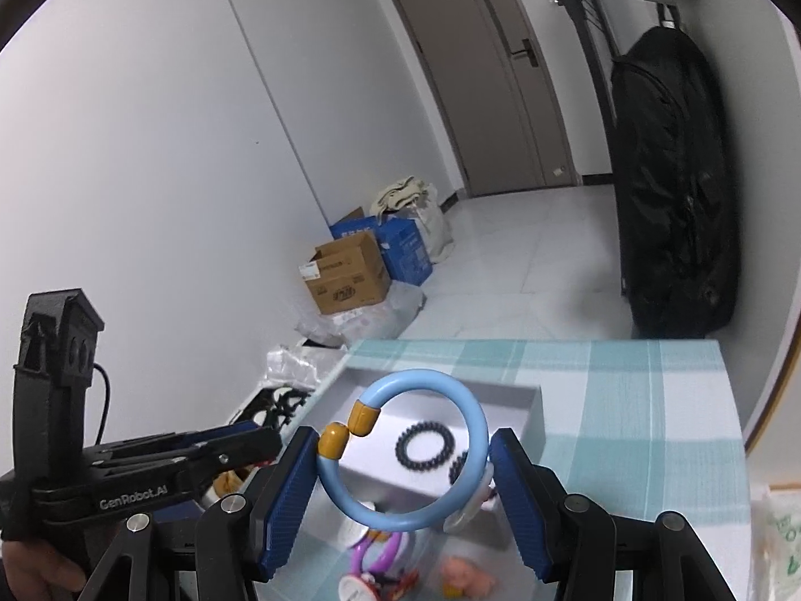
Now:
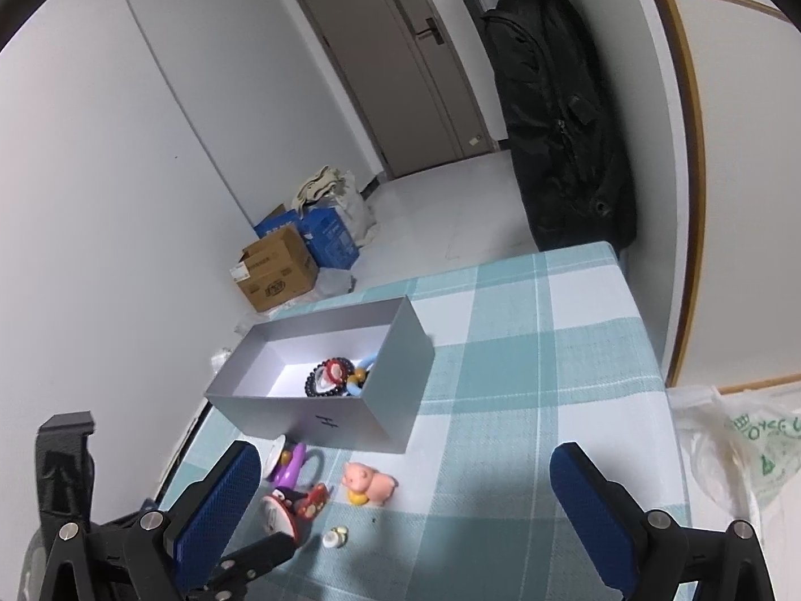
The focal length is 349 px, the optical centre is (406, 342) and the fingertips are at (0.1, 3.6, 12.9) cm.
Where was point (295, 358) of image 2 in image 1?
[387, 409]
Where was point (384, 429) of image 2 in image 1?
[500, 534]
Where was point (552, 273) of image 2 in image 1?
[666, 371]
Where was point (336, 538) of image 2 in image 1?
out of view
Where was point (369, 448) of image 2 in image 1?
[468, 537]
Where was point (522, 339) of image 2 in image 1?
[634, 443]
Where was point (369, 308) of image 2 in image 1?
[500, 391]
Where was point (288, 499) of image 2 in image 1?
[378, 582]
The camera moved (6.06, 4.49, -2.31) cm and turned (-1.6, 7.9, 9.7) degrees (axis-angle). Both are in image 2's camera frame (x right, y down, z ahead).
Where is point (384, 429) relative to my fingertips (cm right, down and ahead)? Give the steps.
In image 1: (500, 534)
Lens distortion: too large to triangulate
Depth ≈ 21.0 cm
Right of the camera = (x − centre x) × depth ÷ focal length = (384 − 406) × 21.0 ÷ 349 = -1.3 cm
Down from the camera = (y − centre y) × depth ÷ focal length = (429 − 342) × 21.0 ÷ 349 = 5.2 cm
From the fingertips = (right, down, depth) − fingertips = (-1.3, 5.2, 21.0) − (0.1, 3.6, 12.9) = (-1.4, 1.6, 8.1) cm
Between the fingers? no
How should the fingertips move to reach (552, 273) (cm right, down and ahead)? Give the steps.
In image 1: (666, 371)
Lens distortion: large, but it has little effect on this depth
Without the rotation = (666, 371) rotated by (1.6, -7.9, -9.7) degrees = (598, 323)
Parallax in y = 323 − 273 = 50 px
Pixels from centre = 323 − 342 = -19 px
Depth = (focal length × move down − pixels from centre × move ahead) ÷ parallax = (349 × 4.49 − (-19) × (-2.31)) ÷ 50 = (1567.01 − 43.89) ÷ 50 = 1523.12 ÷ 50 = 30.5 cm
Right of the camera ≈ 13.8 cm
Down from the camera ≈ -6.5 cm
From the fingertips = (right, down, depth) − fingertips = (13.8, -6.5, 30.5) − (0.1, 3.6, 12.9) = (13.7, -10.1, 17.6) cm
Between the fingers? no
